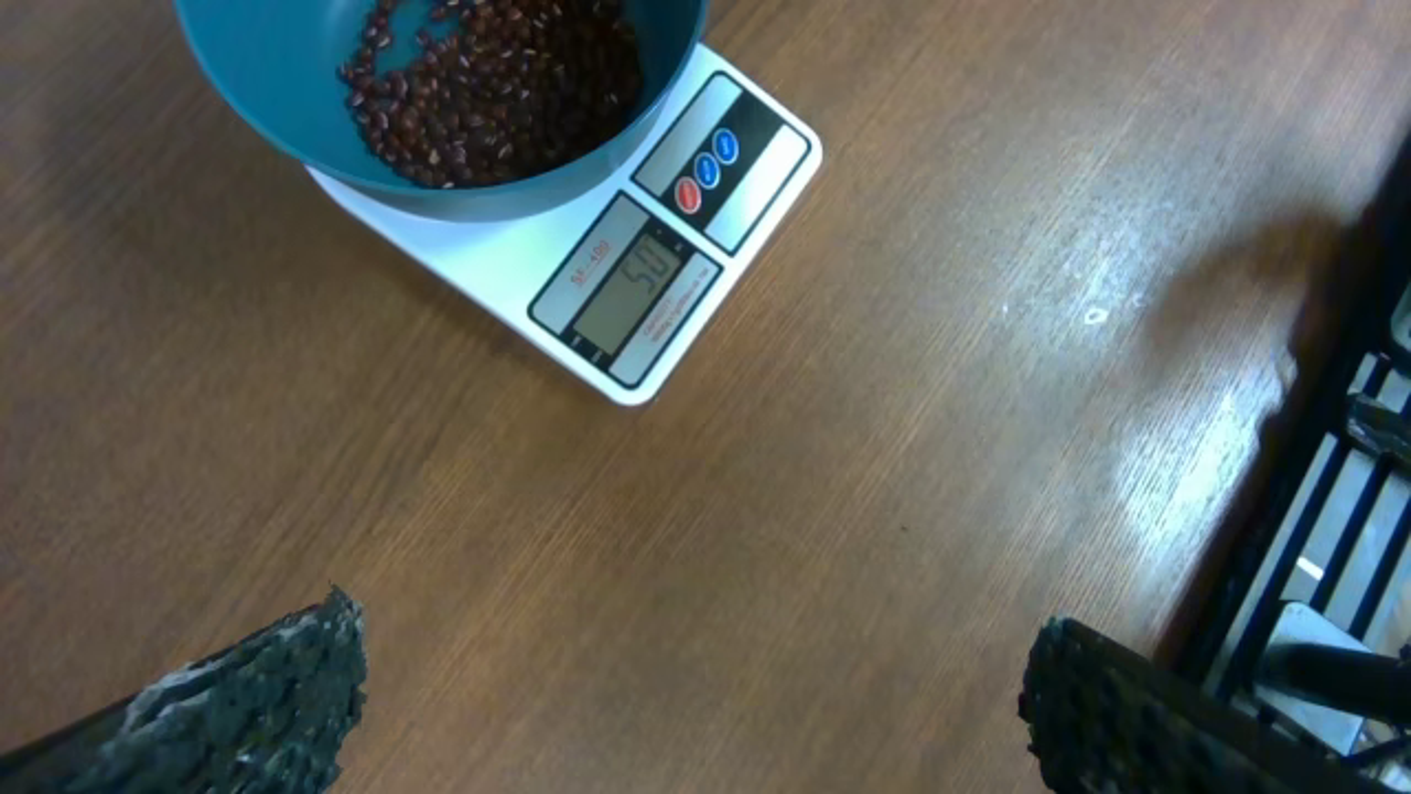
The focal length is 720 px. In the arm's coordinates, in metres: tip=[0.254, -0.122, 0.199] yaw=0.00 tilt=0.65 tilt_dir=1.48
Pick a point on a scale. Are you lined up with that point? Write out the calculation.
Scale: pixel (605, 274)
Where the gripper would land if it went straight down: (670, 571)
Error right in the image: about -0.030 m
Error up in the image: about 0.122 m
Image right, in the arm's axes = (cos(yaw), sin(yaw)) = (cos(0.00), sin(0.00)) = (1.000, 0.000)
Image up, in the arm's axes = (-sin(yaw), cos(yaw)) = (0.000, 1.000)
Move = error right * image right + error up * image up = -0.030 * (1.000, 0.000) + 0.122 * (0.000, 1.000) = (-0.030, 0.122) m
Goal = tip + move = (0.254, -0.122) + (-0.030, 0.122) = (0.224, 0.000) m
Distance to move = sqrt((-0.030)^2 + 0.122^2) = 0.126 m
Lined up (within 0.02 m)? 0.126 >= 0.02, so no
